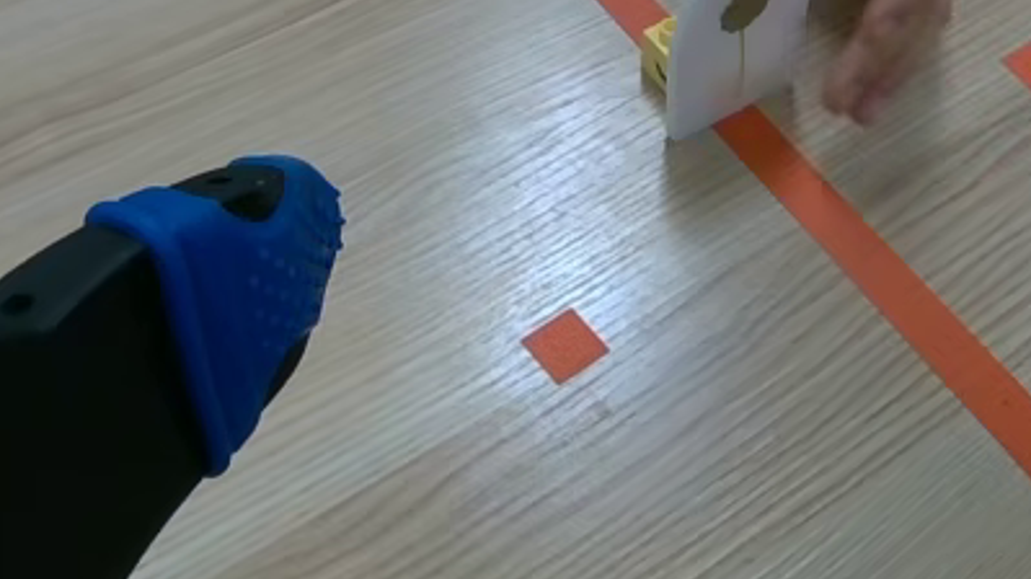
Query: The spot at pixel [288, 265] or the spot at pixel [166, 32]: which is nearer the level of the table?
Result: the spot at pixel [166, 32]
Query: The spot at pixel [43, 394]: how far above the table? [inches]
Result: ~8.7 inches
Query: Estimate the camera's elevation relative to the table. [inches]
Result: ~11.5 inches
